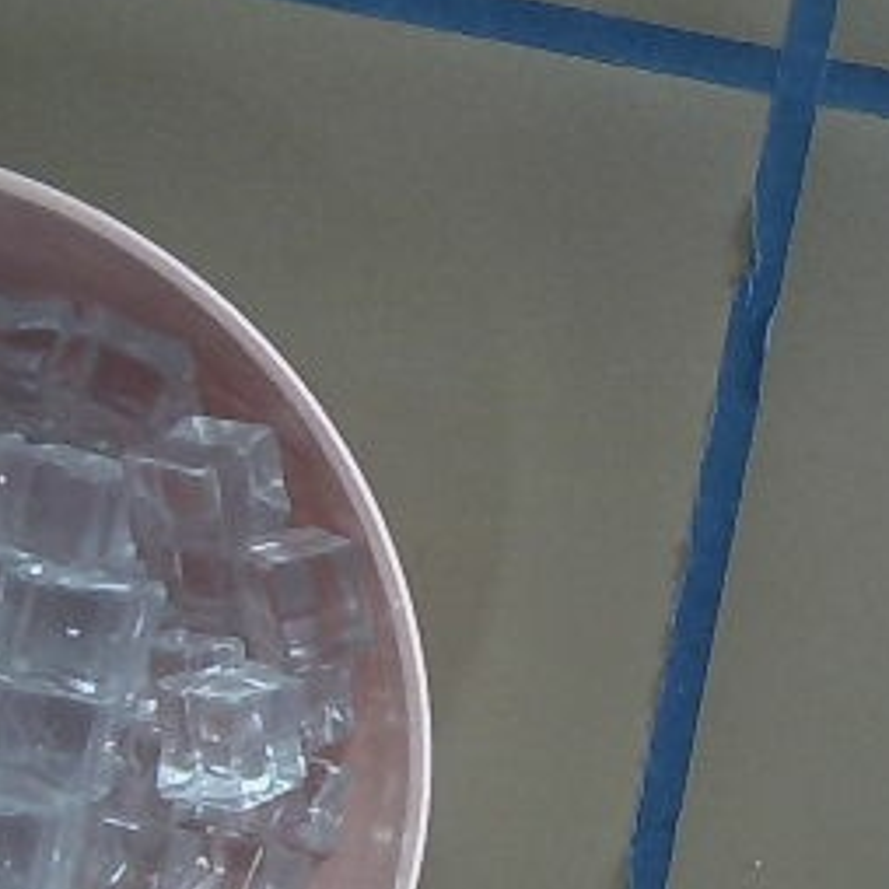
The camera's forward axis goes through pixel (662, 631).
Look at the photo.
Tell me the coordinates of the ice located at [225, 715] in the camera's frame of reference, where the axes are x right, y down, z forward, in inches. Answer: (-3.4, 0.7, 12.6)
